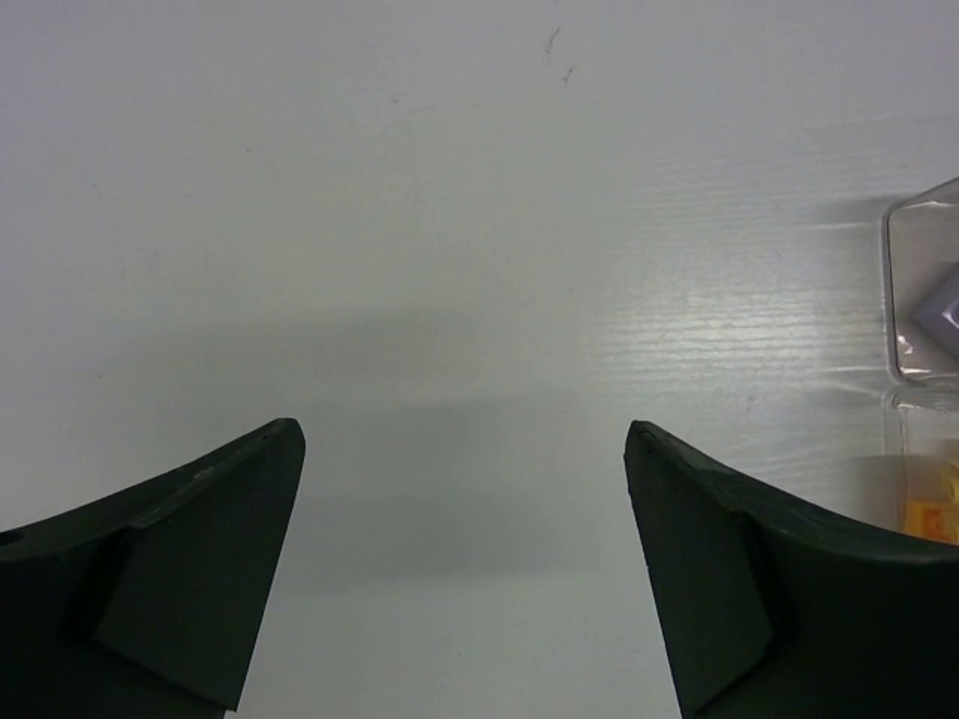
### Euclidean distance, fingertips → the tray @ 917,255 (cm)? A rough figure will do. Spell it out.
Twenty-one centimetres.

